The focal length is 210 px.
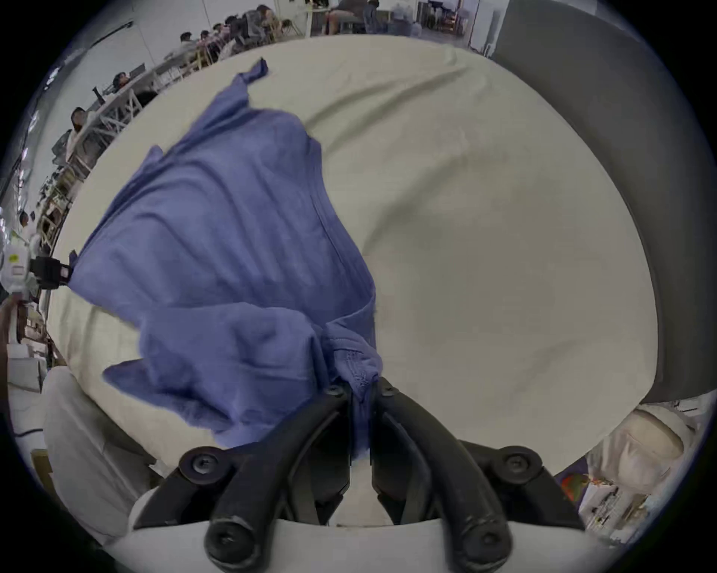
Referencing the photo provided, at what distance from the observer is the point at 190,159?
22.7 centimetres

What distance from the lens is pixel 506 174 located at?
175 mm

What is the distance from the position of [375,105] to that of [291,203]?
0.17 meters

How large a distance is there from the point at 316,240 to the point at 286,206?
0.06 metres

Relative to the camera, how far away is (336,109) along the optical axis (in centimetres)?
20.5

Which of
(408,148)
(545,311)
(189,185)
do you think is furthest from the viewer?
(189,185)

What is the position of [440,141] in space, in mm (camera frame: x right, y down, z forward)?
(90, -159, 185)

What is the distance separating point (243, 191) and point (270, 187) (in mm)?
37

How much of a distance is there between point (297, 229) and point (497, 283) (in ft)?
0.64

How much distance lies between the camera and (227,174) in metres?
0.22

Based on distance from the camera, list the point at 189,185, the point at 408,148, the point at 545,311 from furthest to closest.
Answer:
the point at 189,185
the point at 408,148
the point at 545,311

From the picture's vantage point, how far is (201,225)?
21.3cm

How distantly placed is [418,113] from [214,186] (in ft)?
0.93

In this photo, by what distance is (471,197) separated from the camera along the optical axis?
162 mm

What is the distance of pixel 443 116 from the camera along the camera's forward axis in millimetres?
205

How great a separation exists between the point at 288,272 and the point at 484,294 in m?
0.18

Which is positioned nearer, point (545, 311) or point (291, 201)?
point (545, 311)

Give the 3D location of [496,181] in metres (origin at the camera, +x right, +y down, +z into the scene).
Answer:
(0.141, -0.108, 0.170)

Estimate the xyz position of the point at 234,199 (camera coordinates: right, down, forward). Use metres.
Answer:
(-0.154, -0.109, 0.219)

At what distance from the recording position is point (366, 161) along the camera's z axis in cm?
18.0

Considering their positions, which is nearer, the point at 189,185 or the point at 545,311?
the point at 545,311

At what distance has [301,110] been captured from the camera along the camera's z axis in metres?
0.21

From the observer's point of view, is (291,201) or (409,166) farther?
(291,201)
